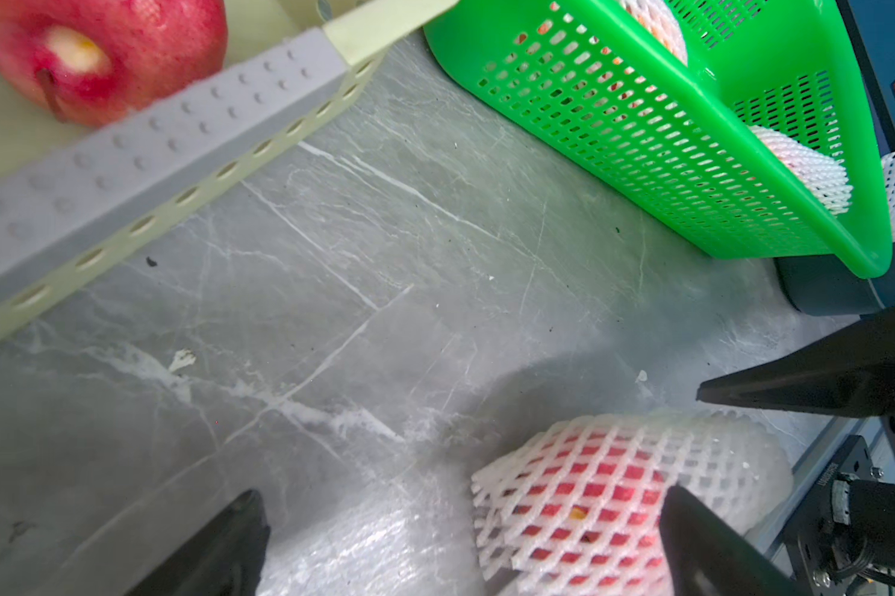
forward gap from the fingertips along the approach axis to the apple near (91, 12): 5 cm
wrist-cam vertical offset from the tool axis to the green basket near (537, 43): up 10 cm
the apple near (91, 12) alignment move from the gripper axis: left 9 cm, up 10 cm
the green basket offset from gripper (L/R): right 3 cm
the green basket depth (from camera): 18 cm
